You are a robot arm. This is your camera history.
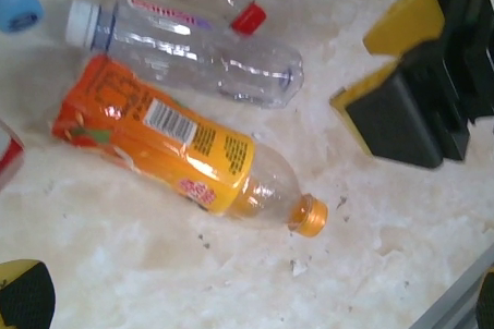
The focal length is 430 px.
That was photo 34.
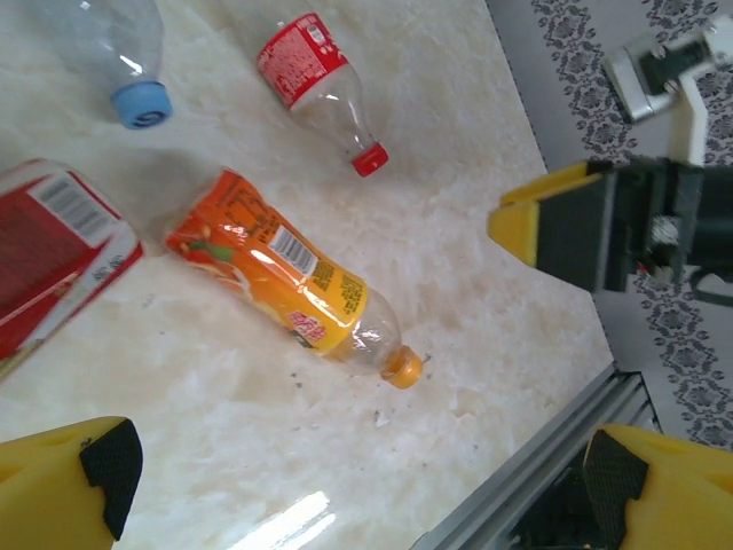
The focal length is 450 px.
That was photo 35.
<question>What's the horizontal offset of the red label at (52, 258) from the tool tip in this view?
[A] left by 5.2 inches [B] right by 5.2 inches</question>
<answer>[A]</answer>
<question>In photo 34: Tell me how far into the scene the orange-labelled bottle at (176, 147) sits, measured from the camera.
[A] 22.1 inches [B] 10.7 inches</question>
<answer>[B]</answer>
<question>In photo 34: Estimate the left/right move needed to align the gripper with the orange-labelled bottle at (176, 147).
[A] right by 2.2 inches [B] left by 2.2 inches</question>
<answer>[B]</answer>
